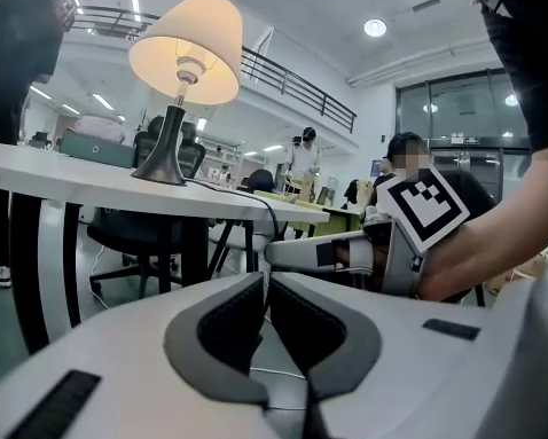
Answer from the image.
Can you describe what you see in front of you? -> A lit lamp stands on a white table in a bright, high-ceilinged workspace, with a gripper in the foreground and people around, one of them near a black-and-white square marker.
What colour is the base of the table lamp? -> Black
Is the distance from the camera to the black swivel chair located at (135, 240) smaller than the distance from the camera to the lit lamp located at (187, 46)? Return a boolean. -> False
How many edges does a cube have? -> A cube has twelve edges.
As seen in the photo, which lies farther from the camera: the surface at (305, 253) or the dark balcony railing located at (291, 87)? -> The dark balcony railing located at (291, 87)
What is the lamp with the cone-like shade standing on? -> It is standing on the white table.
